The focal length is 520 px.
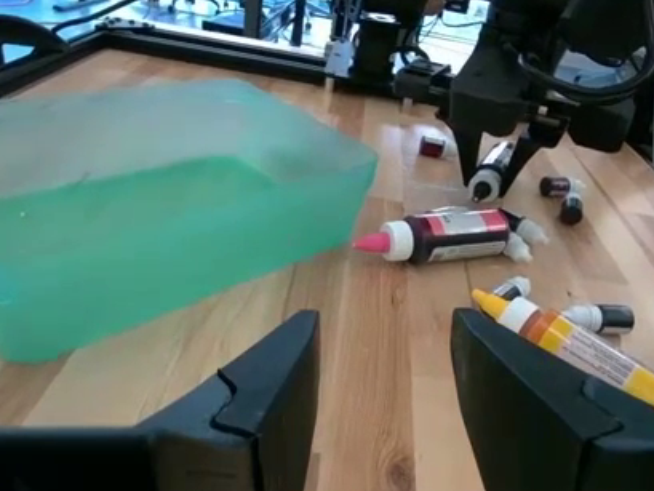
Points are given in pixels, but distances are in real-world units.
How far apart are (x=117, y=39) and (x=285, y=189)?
21.07 inches

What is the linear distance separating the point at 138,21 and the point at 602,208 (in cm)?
67.9

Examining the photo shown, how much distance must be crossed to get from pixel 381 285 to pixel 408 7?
0.434 m

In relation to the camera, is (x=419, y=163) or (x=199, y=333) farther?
(x=419, y=163)

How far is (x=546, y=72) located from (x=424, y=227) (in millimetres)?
147

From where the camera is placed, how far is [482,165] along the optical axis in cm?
45.7

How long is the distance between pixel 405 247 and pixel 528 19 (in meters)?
0.184

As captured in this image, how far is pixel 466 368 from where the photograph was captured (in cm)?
9.4

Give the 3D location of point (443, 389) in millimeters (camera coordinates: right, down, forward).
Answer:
(64, 79, 282)

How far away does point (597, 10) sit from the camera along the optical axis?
290 mm

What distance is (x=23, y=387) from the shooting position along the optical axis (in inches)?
9.77

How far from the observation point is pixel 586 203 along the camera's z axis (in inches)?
20.13

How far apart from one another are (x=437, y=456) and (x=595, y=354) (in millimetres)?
105

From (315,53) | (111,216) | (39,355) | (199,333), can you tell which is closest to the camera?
(39,355)

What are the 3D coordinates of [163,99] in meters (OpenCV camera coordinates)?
(-0.134, -0.120, 0.429)

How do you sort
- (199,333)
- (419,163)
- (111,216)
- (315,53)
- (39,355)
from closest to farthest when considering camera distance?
(39,355) < (199,333) < (111,216) < (419,163) < (315,53)

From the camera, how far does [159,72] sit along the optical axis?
65.3 centimetres

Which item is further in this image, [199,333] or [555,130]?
[555,130]

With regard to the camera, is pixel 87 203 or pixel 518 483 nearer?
pixel 518 483

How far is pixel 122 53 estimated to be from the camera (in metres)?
0.697

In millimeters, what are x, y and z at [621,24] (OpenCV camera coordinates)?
(173, -130, 297)

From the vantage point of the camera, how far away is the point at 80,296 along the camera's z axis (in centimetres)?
25.5

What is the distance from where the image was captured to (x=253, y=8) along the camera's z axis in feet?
6.025
